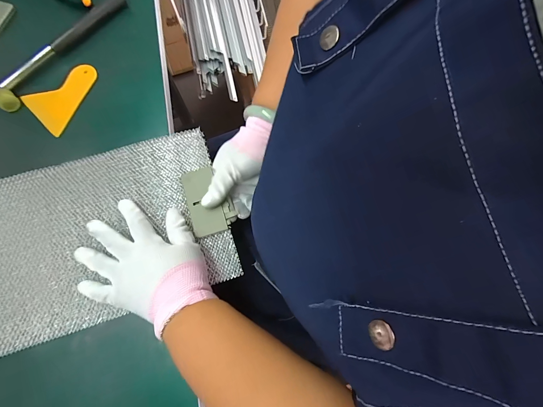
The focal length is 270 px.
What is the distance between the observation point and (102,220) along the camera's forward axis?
12.95 inches

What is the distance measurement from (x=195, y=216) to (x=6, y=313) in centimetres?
23.3

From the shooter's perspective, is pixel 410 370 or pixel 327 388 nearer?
pixel 410 370

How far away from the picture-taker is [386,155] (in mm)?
145

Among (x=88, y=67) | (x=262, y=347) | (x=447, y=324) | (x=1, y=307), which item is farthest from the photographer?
(x=88, y=67)

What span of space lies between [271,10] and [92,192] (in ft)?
2.517

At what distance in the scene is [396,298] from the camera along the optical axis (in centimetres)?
13.6

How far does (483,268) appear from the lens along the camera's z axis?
4.42 inches

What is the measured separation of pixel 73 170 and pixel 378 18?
369mm

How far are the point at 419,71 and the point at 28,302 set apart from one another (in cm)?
42.9

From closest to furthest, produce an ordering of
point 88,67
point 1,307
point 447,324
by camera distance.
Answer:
point 447,324 < point 1,307 < point 88,67

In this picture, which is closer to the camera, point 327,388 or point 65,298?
point 327,388

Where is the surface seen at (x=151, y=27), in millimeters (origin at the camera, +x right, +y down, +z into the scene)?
(-199, -291, 442)

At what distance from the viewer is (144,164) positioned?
0.346 meters

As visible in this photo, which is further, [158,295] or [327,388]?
[158,295]

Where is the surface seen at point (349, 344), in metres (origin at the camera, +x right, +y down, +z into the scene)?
(0.044, 0.079, 0.149)

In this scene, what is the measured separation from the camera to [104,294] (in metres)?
0.290

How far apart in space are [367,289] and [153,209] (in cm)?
27.5

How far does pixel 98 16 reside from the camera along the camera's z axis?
39.2 centimetres

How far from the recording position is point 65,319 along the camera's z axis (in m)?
0.299

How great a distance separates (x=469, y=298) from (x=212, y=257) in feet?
0.862

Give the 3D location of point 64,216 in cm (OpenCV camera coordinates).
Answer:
(-25.5, 1.6, 33.0)

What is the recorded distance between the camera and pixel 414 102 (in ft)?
0.437
